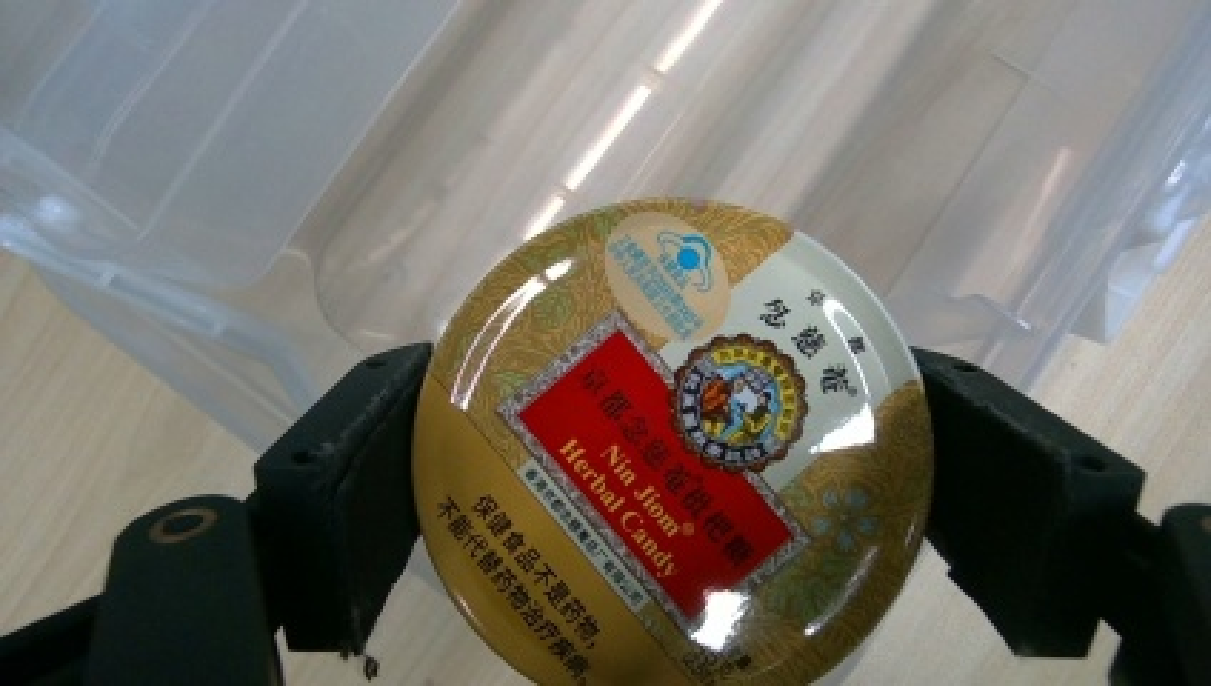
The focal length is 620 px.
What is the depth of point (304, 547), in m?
0.065
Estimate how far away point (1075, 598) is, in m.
0.067
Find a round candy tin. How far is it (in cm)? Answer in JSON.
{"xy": [675, 450], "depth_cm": 7.5}
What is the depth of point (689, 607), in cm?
7.5
